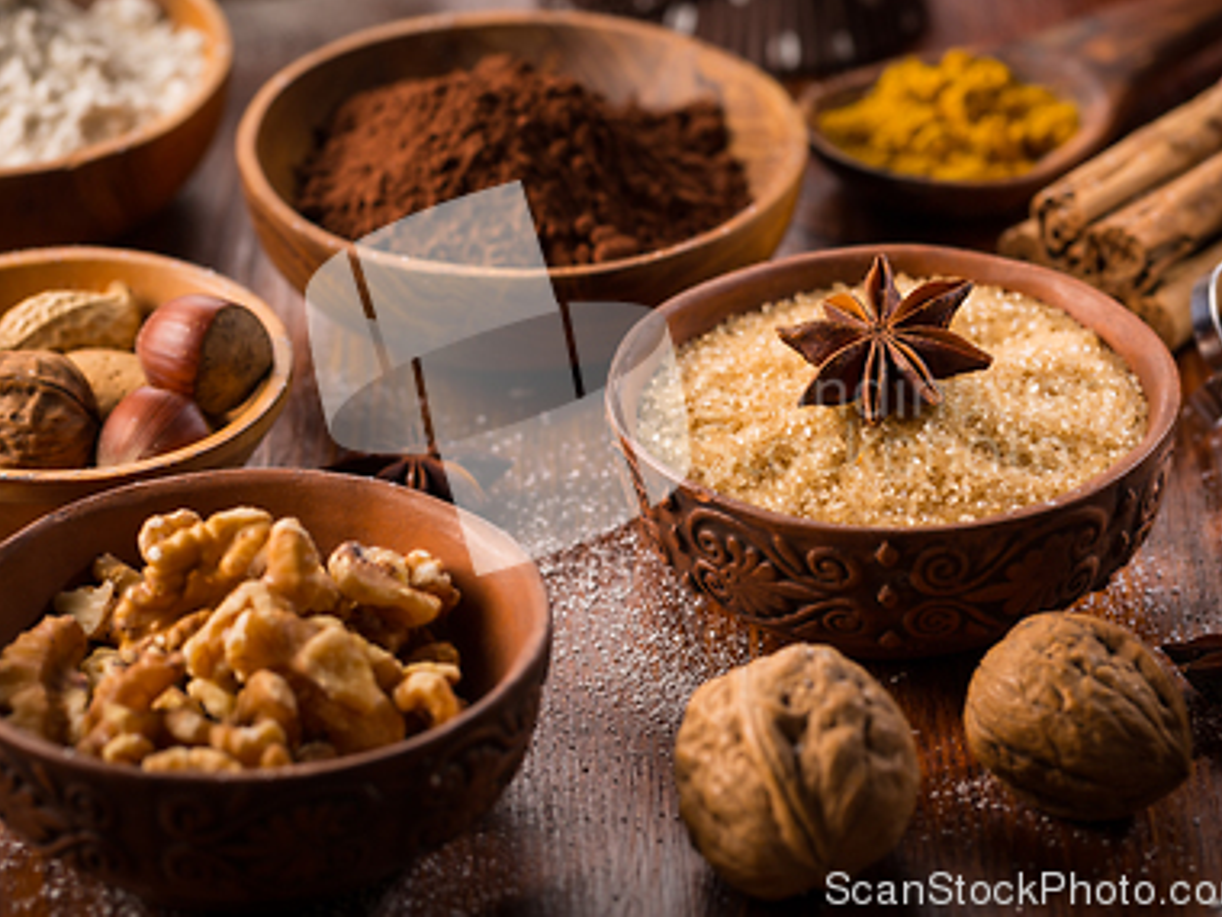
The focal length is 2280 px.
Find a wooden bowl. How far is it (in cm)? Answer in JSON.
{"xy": [249, 805], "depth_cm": 35.7}
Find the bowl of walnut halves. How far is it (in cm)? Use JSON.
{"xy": [242, 683], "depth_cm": 37.8}
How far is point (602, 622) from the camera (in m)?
0.440
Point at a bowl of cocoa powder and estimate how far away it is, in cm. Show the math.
Position in the image: (535, 120)
Endpoints: (239, 139), (805, 159)
Span in the image = √((805 − 239)² + (159 − 139)²) = 566 px
True span ≈ 12.6 cm
Depth = focal length × true span / span in the image = 2280 × 12.6 / 566 = 50.8 cm
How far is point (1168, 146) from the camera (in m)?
0.526
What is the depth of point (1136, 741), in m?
0.382
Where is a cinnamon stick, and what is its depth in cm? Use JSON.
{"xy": [1204, 123], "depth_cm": 53.2}
